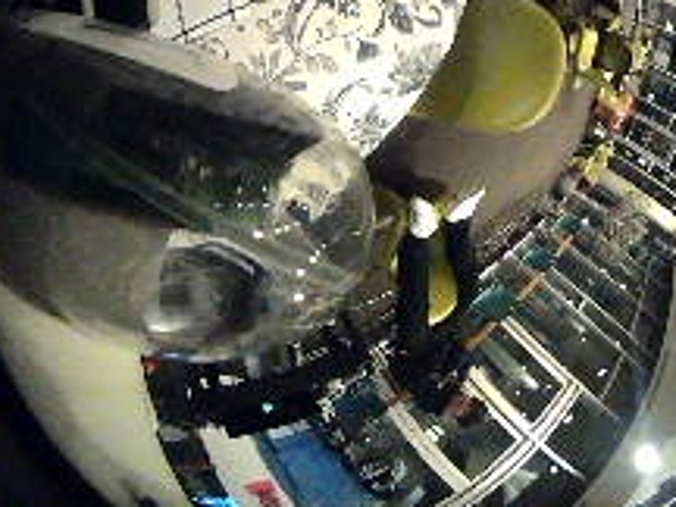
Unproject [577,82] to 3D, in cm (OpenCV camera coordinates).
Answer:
(283.1, -183.6, 133.8)

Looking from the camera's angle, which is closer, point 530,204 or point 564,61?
point 564,61

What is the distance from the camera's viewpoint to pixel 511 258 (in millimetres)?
3208

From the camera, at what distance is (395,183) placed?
4.918ft

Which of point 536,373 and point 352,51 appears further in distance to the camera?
point 536,373

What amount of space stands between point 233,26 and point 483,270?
12.640 feet

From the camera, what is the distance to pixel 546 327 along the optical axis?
3178 mm

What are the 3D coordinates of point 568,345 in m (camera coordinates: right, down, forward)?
(3.563, 1.906, 2.775)

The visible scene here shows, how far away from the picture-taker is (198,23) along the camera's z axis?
6.39 inches

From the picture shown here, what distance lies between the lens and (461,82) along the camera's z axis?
0.50 metres

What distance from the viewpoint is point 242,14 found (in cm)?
17.0

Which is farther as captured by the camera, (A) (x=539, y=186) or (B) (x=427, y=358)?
(A) (x=539, y=186)

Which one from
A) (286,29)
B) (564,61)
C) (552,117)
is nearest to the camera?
(286,29)

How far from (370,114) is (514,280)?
13.471 ft

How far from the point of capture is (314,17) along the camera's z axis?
194 mm

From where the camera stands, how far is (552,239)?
334.8cm

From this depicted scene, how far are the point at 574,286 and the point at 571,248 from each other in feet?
2.49

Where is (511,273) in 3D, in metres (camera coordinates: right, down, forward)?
(2.741, 0.505, 3.262)

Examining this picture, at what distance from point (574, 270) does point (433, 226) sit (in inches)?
173.32

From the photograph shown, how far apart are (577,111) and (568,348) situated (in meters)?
3.90

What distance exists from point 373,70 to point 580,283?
518.0 centimetres

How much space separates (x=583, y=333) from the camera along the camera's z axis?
270.5cm

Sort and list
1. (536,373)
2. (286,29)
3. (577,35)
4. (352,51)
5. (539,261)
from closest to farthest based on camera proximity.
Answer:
1. (286,29)
2. (352,51)
3. (577,35)
4. (536,373)
5. (539,261)
